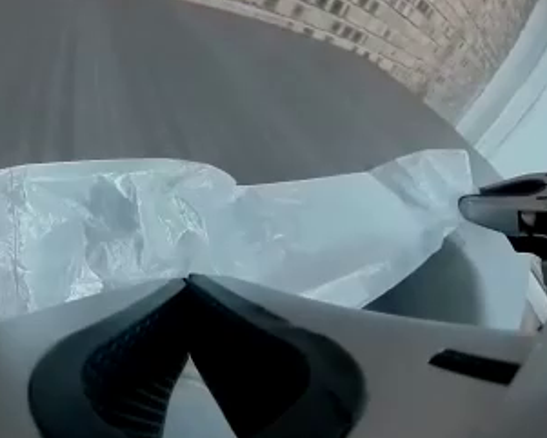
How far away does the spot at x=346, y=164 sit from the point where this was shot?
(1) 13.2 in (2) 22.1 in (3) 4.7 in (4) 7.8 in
1
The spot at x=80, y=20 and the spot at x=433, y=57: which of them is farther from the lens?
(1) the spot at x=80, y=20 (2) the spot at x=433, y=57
2
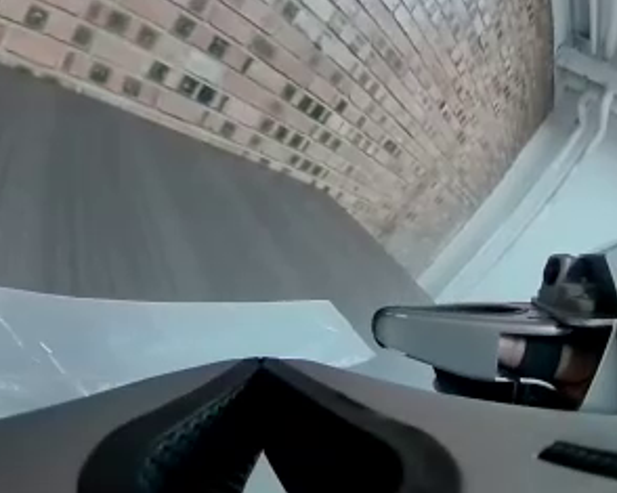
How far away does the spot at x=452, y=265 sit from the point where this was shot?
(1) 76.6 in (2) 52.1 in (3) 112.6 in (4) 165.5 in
3
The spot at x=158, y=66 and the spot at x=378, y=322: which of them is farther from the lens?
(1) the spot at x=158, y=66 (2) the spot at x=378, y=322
1
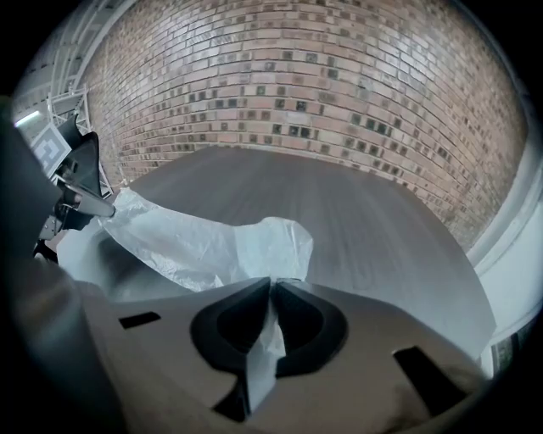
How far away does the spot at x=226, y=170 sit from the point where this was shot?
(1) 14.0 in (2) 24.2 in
1
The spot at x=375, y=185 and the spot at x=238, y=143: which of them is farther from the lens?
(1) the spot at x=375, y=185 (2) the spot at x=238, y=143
2
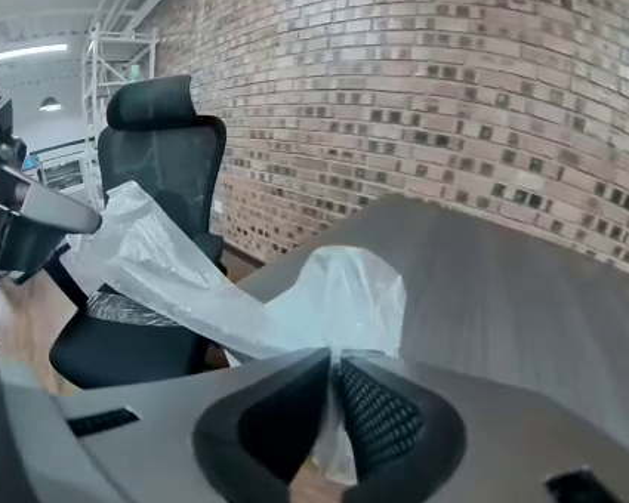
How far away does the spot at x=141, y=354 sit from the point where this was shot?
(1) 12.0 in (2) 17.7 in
2
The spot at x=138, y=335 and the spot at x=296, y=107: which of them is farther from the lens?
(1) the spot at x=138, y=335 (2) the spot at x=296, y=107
2
